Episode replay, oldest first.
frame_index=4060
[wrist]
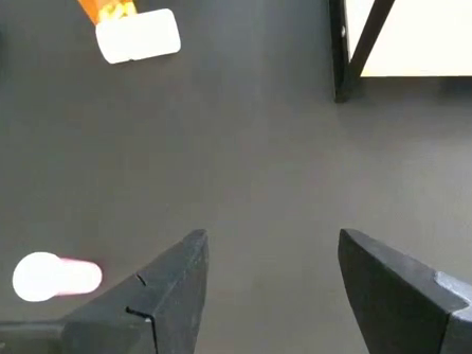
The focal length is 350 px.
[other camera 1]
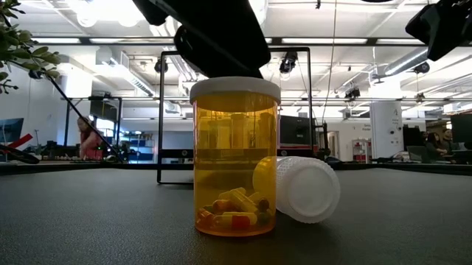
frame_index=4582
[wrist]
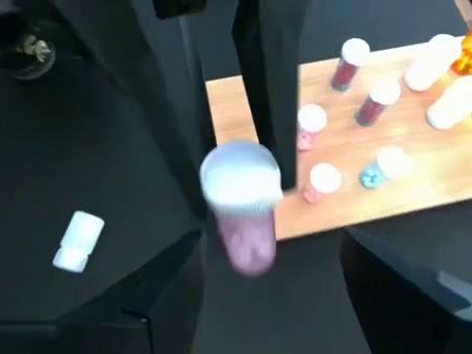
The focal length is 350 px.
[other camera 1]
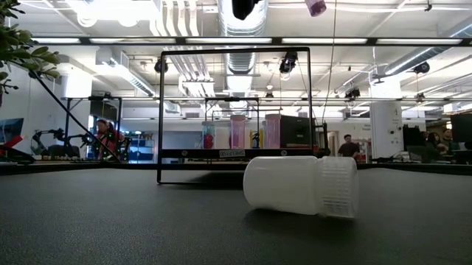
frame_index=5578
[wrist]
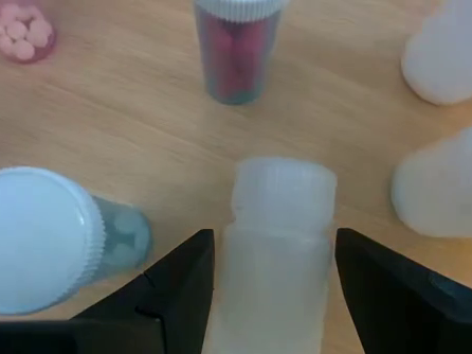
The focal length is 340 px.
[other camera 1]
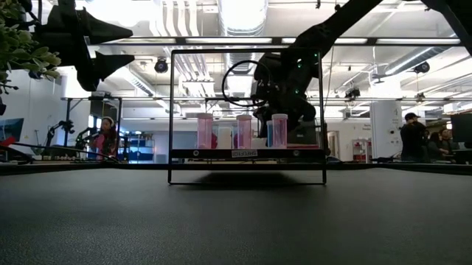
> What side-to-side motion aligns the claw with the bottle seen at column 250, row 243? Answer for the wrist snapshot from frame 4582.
left 1.0 centimetres
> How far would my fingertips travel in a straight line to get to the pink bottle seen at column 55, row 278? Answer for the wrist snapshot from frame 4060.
15.0 centimetres
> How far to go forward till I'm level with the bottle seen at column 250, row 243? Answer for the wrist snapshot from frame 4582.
0.9 centimetres
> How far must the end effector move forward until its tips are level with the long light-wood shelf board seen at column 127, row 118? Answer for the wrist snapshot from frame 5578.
3.4 centimetres
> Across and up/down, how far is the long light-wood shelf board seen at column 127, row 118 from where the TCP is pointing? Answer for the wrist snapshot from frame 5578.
left 5.6 centimetres; up 3.6 centimetres
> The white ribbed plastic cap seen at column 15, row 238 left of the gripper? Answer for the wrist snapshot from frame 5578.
yes
